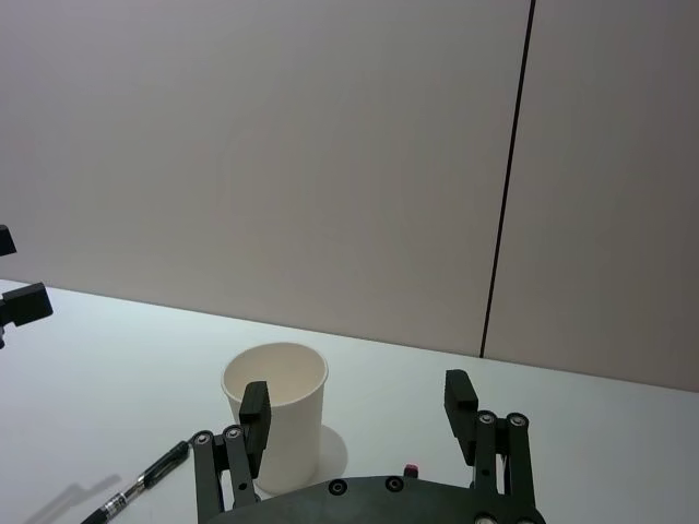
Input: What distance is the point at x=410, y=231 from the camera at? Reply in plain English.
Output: 52.1 centimeters or so.
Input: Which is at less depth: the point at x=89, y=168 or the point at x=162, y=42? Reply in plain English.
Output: Going with the point at x=162, y=42.
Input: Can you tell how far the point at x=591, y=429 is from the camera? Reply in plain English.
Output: The point at x=591, y=429 sits about 45.1 centimeters away.
